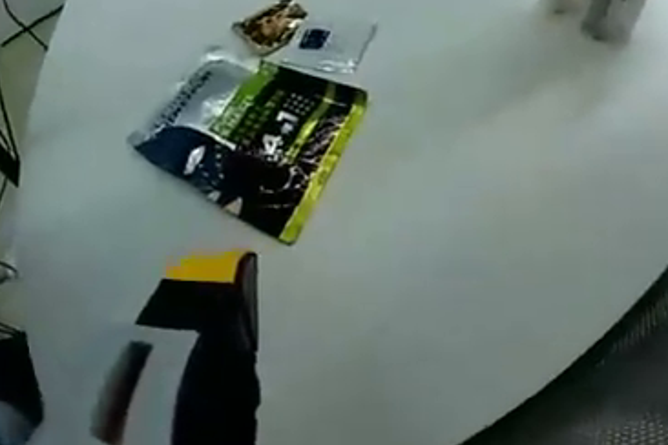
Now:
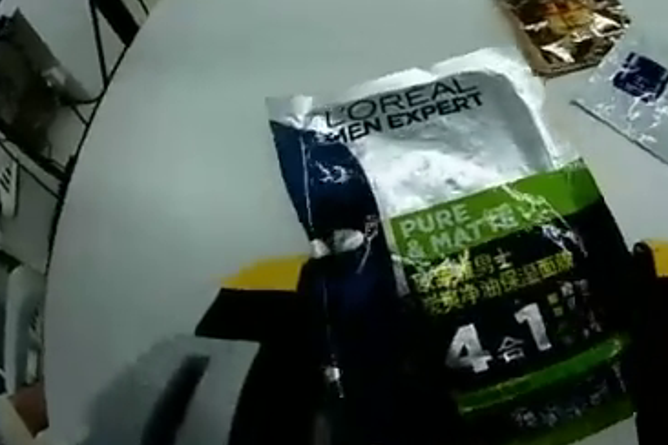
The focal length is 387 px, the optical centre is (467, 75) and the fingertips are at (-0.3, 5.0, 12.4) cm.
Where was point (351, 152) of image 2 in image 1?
[174, 125]
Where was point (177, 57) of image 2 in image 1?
[65, 123]
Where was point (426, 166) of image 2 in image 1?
[206, 109]
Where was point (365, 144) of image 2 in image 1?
[179, 118]
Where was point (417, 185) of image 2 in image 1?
[210, 117]
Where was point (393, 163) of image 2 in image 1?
[196, 116]
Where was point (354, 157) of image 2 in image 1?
[177, 125]
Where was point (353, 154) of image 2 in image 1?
[175, 125]
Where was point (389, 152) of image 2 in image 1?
[193, 113]
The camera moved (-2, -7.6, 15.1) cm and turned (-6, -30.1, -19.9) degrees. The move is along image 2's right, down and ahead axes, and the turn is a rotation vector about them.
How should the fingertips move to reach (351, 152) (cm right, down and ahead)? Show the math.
In image 1: (174, 125)
Lens distortion: too large to triangulate
Estimated depth ~ 14.3 cm
Right of the camera ~ -4.5 cm
Down from the camera ~ 3.0 cm
Offset = (right, down, depth) - fingertips = (-4.5, 3.0, 14.3) - (-0.3, 5.0, 12.4) = (-4.2, -2.0, 1.9) cm
Between the fingers? no
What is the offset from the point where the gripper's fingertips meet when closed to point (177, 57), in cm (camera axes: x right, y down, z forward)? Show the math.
In image 1: (65, 123)
Lens distortion: too large to triangulate
Estimated depth ~ 19.3 cm
Right of the camera ~ -18.2 cm
Down from the camera ~ -1.1 cm
Offset = (right, down, depth) - fingertips = (-18.2, -1.1, 19.3) - (-0.3, 5.0, 12.4) = (-17.9, -6.1, 6.9) cm
Between the fingers? no
